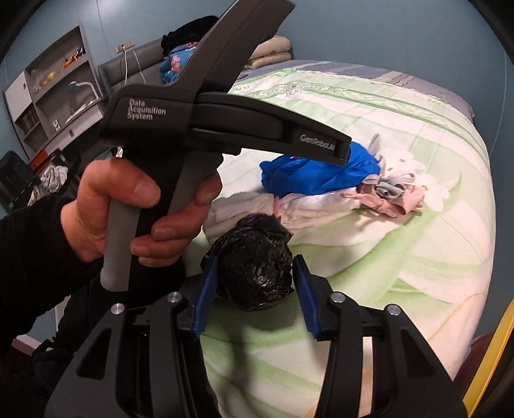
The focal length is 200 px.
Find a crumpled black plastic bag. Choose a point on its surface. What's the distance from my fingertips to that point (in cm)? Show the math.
Where the fingertips would meet: pixel (258, 263), depth: about 12.9 cm
Crumpled black plastic bag: pixel (253, 260), depth: about 11.4 cm
Ahead = object depth - fingertip depth = 11.4 - 12.9 = -1.5 cm
Right of the fingertips: about -0.3 cm
Down from the fingertips: about -0.6 cm
Distance = sqrt(ahead^2 + right^2 + down^2) = sqrt((-1.5)^2 + (-0.3)^2 + (-0.6)^2) = 1.6 cm
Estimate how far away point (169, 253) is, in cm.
11.8
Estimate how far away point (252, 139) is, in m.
0.078
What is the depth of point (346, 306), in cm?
6.9
